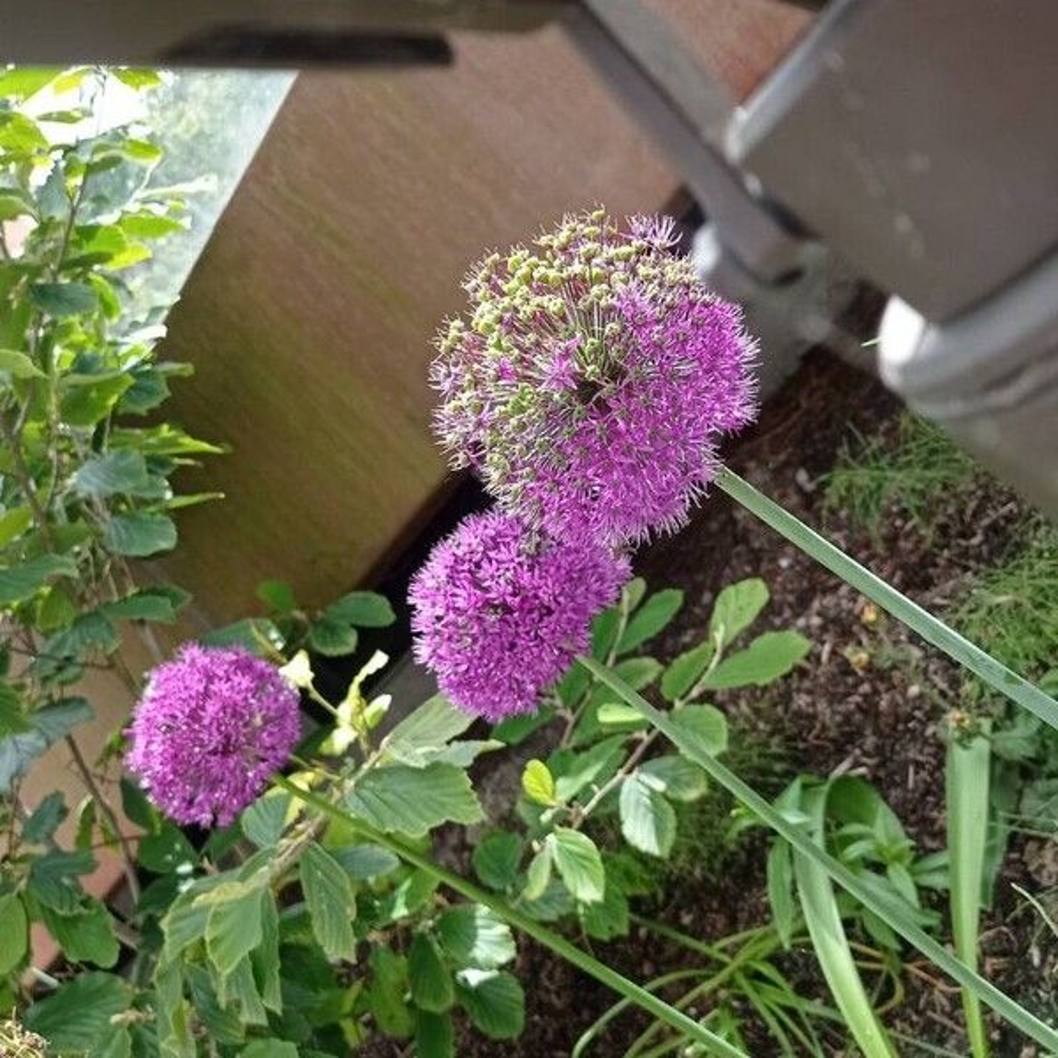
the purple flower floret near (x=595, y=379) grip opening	4 inches
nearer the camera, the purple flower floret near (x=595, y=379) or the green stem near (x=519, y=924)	the purple flower floret
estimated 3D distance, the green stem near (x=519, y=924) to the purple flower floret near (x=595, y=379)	11 inches
